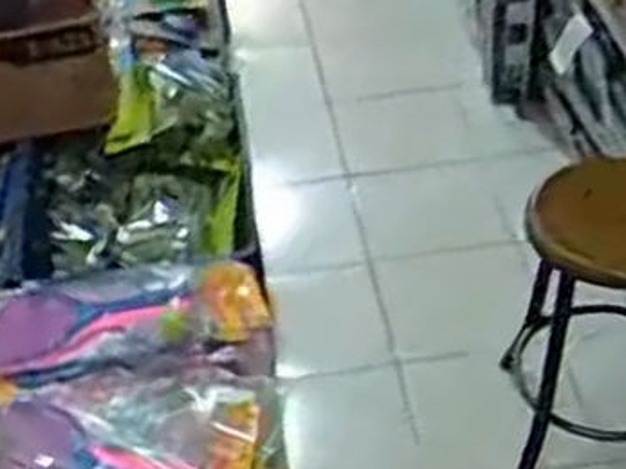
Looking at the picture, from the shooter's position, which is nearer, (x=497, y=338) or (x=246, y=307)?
(x=246, y=307)

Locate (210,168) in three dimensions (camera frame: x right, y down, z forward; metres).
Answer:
(-0.189, -0.121, 2.302)

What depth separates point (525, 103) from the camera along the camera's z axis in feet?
8.881

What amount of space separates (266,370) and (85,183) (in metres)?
0.656

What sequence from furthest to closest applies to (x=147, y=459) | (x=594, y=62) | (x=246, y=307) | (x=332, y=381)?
(x=594, y=62), (x=332, y=381), (x=246, y=307), (x=147, y=459)

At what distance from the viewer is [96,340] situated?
184.5cm

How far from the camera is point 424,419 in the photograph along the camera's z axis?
2.050m

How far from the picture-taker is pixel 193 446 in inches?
63.89

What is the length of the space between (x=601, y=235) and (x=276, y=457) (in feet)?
1.772

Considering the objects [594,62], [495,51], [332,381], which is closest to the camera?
[332,381]

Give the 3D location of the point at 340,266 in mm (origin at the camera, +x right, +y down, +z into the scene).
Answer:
(59, 69, 2719)

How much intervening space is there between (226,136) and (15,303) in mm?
552

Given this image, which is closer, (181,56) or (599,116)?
(599,116)

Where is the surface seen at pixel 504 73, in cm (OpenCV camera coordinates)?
(41.0, -34.6, 270.0)

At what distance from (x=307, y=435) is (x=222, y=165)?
0.551 m

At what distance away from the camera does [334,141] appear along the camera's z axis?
107.05 inches

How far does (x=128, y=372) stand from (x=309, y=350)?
1021 mm

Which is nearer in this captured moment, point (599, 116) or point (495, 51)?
point (599, 116)

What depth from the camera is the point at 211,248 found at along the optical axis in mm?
2200

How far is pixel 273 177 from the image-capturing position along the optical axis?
8.818 feet

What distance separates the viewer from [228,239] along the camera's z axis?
2.283m

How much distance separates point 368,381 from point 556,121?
819mm

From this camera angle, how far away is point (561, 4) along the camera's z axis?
249.7 cm
